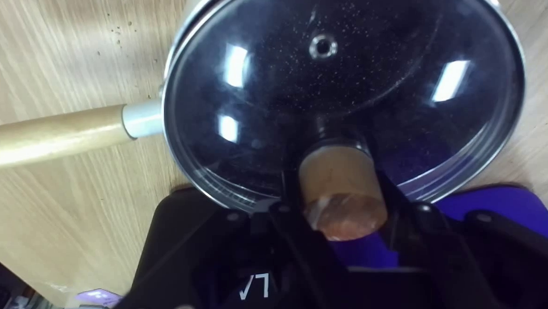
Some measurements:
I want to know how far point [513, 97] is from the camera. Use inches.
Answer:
6.0 inches.
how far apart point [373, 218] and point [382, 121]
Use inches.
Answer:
1.9 inches.
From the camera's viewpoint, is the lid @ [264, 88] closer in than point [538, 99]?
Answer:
Yep.
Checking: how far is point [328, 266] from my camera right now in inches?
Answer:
3.5 inches.
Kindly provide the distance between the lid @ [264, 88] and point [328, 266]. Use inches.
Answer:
3.5 inches.
